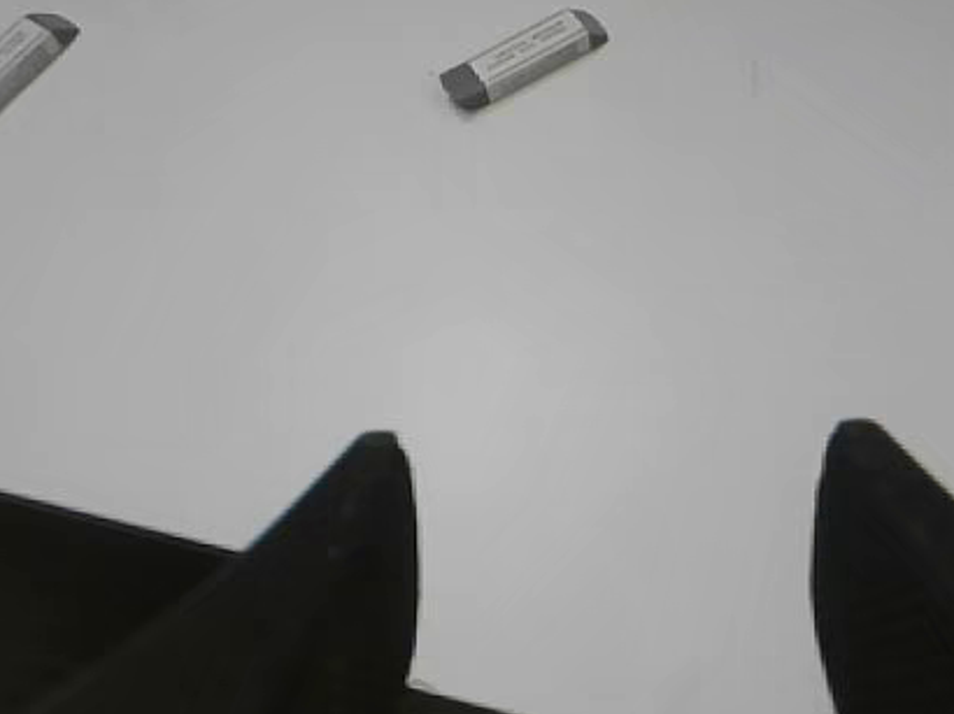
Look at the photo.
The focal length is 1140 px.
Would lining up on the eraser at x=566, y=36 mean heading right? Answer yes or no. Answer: No.
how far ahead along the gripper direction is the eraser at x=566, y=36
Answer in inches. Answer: 12.4 in.
